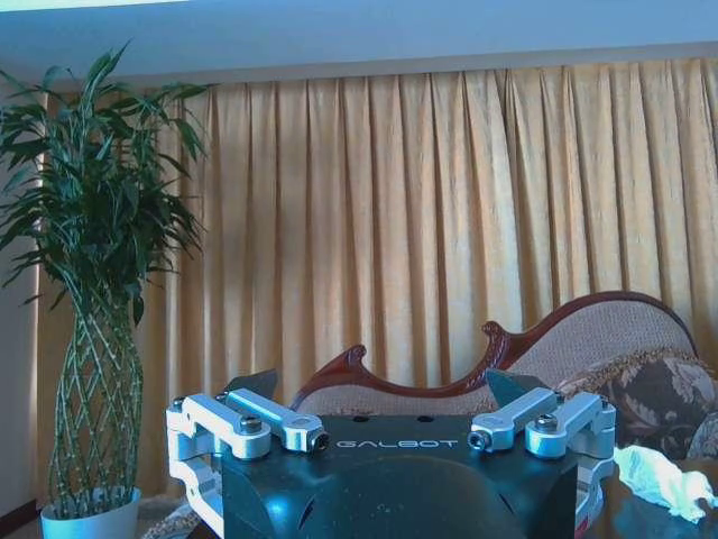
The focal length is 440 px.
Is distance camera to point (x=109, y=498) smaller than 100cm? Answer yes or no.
no
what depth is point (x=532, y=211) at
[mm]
around 2388mm
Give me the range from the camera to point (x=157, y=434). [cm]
around 236.4cm
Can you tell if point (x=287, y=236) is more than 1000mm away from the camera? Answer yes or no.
yes
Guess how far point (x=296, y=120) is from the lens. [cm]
around 248.0cm
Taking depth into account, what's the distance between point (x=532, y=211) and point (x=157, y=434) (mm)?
around 2352mm
